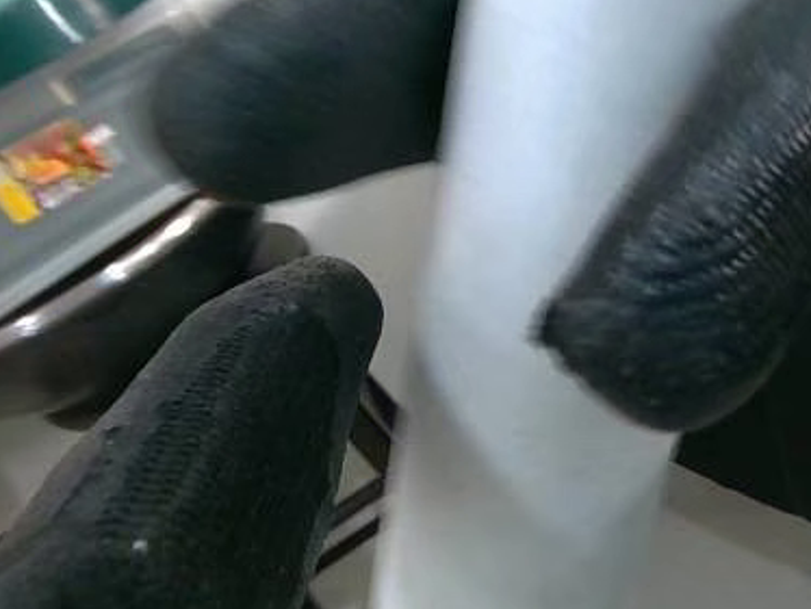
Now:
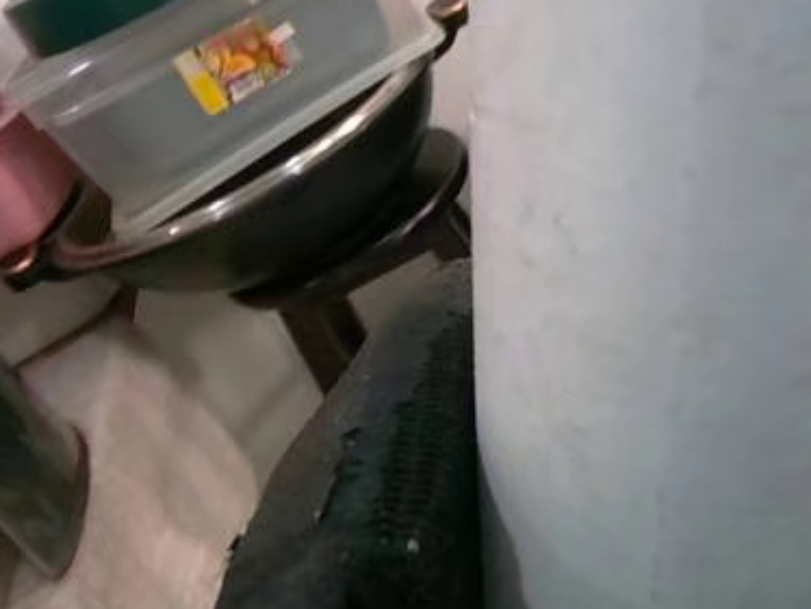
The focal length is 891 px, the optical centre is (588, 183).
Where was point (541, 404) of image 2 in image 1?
moved
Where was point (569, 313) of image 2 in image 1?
moved
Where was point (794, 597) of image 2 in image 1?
moved
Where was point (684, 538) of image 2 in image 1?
moved
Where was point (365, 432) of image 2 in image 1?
on the gripper
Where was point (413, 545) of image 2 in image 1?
on the gripper
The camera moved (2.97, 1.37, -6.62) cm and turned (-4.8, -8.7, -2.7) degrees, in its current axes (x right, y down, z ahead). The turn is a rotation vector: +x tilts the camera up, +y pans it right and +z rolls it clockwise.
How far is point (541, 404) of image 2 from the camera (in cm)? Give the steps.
Match in image 1: it moved, so can't triangulate
Depth by eye ≈ 6.1 cm
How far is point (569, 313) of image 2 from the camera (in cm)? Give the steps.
Match in image 1: it moved, so can't triangulate
Depth by eye ≈ 5.8 cm
